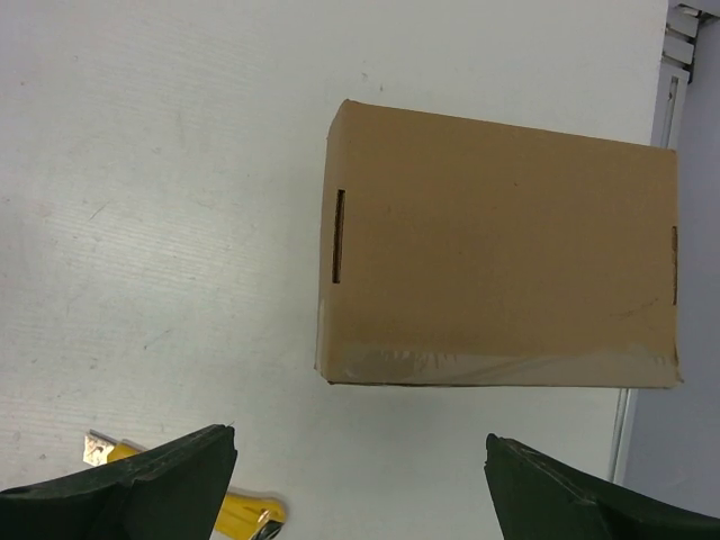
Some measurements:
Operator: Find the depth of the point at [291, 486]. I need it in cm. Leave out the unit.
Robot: 33.5
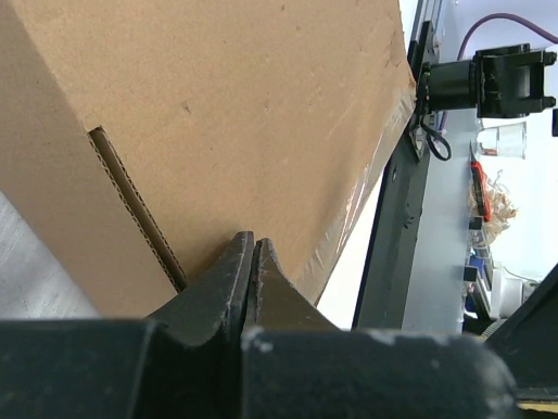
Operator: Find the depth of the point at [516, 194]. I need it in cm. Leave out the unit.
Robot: 103.0
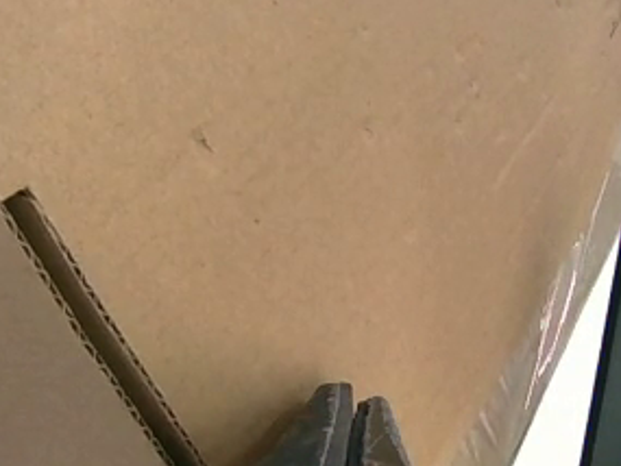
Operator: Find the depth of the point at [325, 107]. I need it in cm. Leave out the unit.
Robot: 16.7
